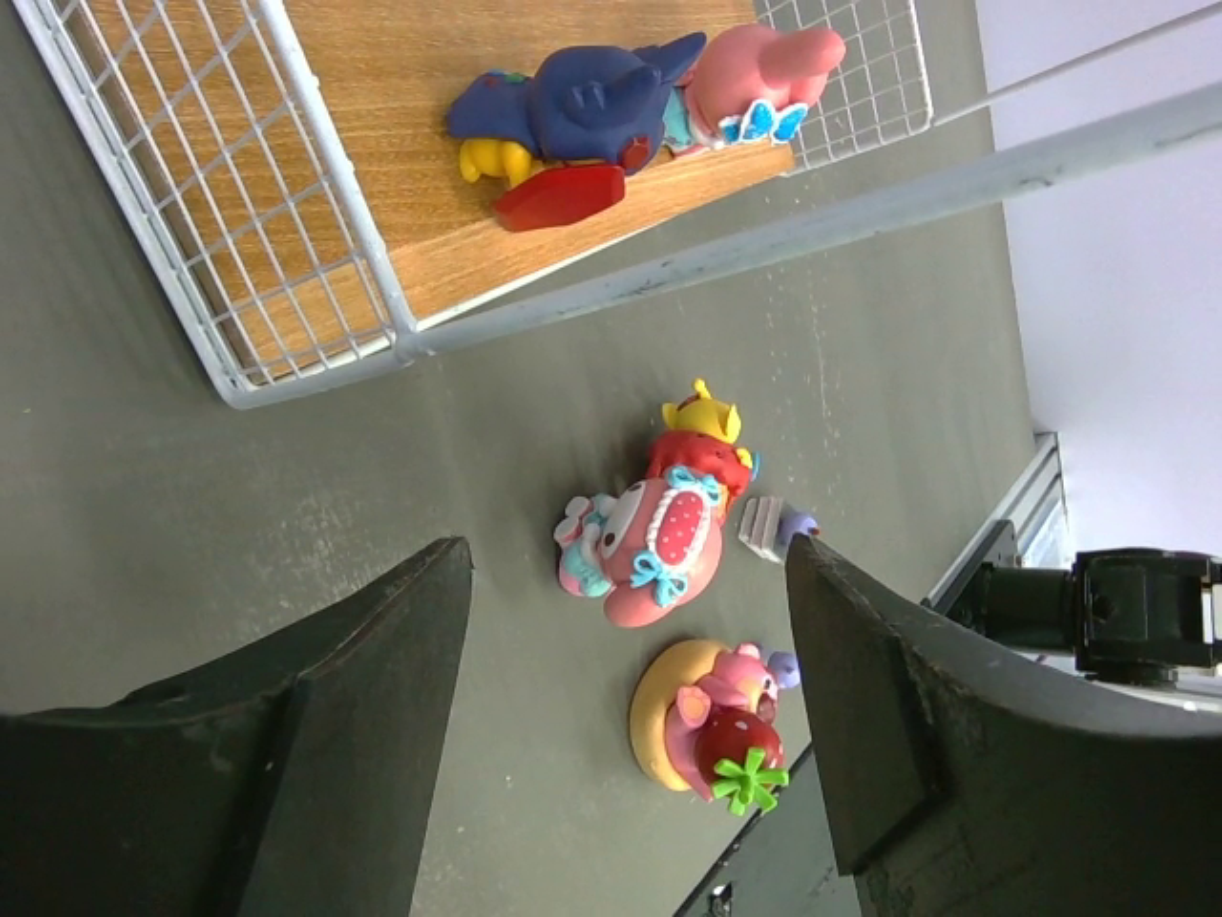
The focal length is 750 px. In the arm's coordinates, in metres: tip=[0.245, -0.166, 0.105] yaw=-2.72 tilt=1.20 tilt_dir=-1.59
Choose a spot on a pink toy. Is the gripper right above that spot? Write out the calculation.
Pink toy: pixel (642, 549)
Going straight down, the gripper lands at: (389, 557)
Gap right in the picture ≈ 0.059 m
Gap up in the picture ≈ 0.002 m
Picture right, in the arm's axes = (cos(yaw), sin(yaw)) = (cos(-2.72), sin(-2.72)) = (-0.912, -0.409)
Picture up, in the arm's axes = (-sin(yaw), cos(yaw)) = (0.409, -0.912)
Move = gap right × picture right + gap up × picture up = 0.059 × (-0.912, -0.409) + 0.002 × (0.409, -0.912) = (-0.053, -0.026) m
New position = tip + move = (0.245, -0.166) + (-0.053, -0.026) = (0.192, -0.192) m
Length of the move = √((-0.053)² + (-0.026)²) = 0.059 m
Lined up (within 0.02 m)? 0.059 ≥ 0.02, so no
